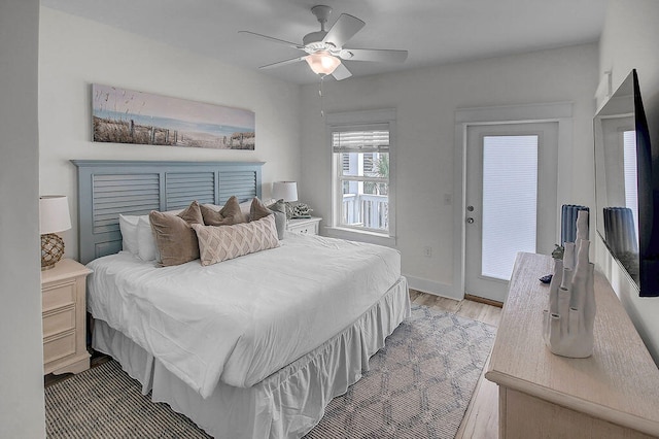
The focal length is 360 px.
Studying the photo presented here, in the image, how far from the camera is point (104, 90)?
2.95m

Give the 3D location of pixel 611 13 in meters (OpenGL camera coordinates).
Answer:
(1.80, 1.31, -2.30)

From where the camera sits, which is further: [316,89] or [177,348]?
[316,89]

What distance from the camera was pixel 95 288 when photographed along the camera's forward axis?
2645 millimetres

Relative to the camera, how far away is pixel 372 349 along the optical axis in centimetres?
275

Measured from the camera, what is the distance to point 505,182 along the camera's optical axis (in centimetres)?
369

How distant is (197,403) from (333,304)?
94 cm

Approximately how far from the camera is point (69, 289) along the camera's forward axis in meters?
2.47

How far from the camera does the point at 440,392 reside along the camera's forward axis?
2.39 metres

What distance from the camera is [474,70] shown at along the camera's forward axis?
369 cm

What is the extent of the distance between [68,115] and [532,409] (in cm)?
342

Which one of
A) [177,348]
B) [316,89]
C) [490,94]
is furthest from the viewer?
[316,89]

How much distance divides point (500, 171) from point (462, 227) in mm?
685

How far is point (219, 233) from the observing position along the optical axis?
111 inches

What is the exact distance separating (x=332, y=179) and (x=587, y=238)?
373 centimetres

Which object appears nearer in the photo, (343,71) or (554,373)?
(554,373)

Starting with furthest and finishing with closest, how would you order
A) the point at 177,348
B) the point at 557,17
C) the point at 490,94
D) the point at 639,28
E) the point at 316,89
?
the point at 316,89 > the point at 490,94 > the point at 557,17 > the point at 177,348 > the point at 639,28

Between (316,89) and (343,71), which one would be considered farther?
(316,89)

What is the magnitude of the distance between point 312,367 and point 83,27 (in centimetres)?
306

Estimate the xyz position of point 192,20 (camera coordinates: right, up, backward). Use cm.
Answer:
(-106, 154, -280)

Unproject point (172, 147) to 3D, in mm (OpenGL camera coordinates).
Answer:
(-1522, 694, -3502)

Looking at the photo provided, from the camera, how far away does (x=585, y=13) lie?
258 centimetres

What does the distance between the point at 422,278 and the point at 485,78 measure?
225cm
